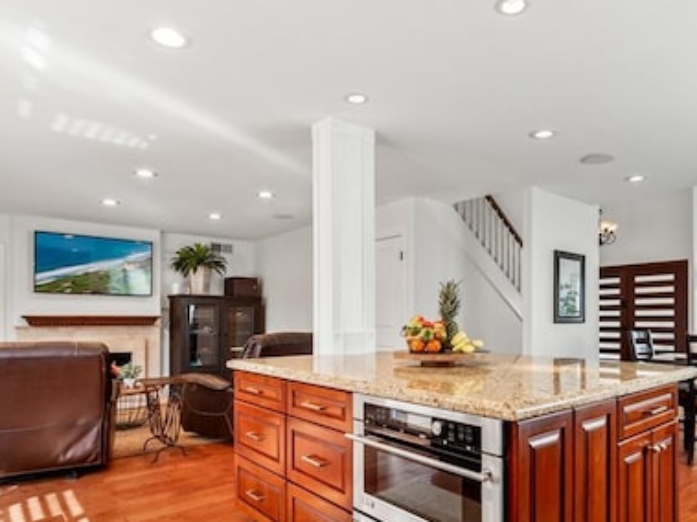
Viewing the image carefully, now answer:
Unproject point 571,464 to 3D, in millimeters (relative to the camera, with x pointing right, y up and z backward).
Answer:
(697, -634, -1482)

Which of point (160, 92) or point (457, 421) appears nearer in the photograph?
point (457, 421)

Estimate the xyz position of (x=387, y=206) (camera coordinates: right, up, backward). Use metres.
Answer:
(0.47, 0.60, -5.86)

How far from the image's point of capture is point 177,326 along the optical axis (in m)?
7.46

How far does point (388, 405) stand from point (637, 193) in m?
4.58

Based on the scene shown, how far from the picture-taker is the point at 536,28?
2252mm

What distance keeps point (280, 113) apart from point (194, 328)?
4.90m

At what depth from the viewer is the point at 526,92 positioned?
9.53 feet

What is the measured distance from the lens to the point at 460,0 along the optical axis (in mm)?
2095

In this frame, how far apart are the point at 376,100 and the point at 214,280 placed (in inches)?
226

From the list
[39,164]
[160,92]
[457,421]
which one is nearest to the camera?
[457,421]

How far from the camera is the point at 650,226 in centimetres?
740

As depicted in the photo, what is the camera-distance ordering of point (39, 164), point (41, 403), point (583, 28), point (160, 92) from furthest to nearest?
point (39, 164) → point (41, 403) → point (160, 92) → point (583, 28)

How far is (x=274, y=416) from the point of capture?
2465mm

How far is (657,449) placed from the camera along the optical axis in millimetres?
1857

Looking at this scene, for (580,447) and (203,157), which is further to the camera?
(203,157)

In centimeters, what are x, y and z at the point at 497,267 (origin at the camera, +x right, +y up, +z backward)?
(174, -8, -577)

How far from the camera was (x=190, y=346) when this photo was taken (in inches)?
293

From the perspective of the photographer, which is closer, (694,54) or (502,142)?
(694,54)

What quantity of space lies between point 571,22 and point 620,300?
6388 mm

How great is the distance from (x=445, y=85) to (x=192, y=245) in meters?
5.96

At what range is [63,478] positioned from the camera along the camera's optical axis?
3.72 m

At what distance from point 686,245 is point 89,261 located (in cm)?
827
